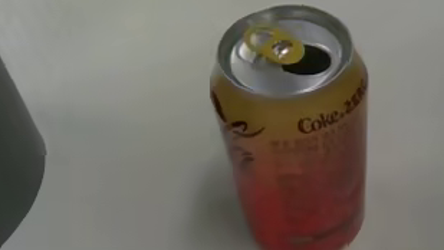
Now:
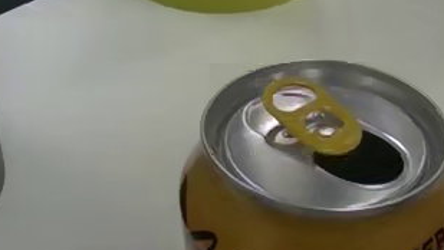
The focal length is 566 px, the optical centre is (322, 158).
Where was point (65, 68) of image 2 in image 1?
[38, 38]
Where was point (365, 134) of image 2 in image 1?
[305, 47]
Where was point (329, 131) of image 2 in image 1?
[286, 50]
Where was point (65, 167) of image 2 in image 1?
[81, 116]
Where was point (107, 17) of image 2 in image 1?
out of view
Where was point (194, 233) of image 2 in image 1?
[232, 123]
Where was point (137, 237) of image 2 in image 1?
[159, 150]
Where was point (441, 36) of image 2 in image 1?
out of view
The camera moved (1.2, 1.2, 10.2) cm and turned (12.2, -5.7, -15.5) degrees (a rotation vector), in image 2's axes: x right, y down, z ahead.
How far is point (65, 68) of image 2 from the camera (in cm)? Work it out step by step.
In image 1: (38, 38)
Lens distortion: small
Without the rotation = (38, 38) rotated by (-12.2, 5.7, 15.5) degrees = (136, 103)
Shift in x = 136 − 65 = 71 px
Pixels from centre = 136 − 322 = -186 px
Depth = (focal length × move right − pixels from centre × move ahead) / shift = (566 × 1.2 − (-186) × 10.2) / 71 = (679.2 − (-1897.2)) / 71 = 2576.4 / 71 = 36.3 cm
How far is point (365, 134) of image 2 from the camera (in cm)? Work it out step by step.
In image 1: (305, 47)
Lens distortion: small
Without the rotation = (305, 47) rotated by (-12.2, 5.7, 15.5) degrees = (374, 174)
Shift in y = 174 − 134 = 40 px
Pixels from centre = 174 − 158 = 16 px
Depth = (focal length × move down − pixels from centre × move ahead) / shift = (566 × 1.2 − 16 × 10.2) / 40 = (679.2 − 163.2) / 40 = 516 / 40 = 12.9 cm
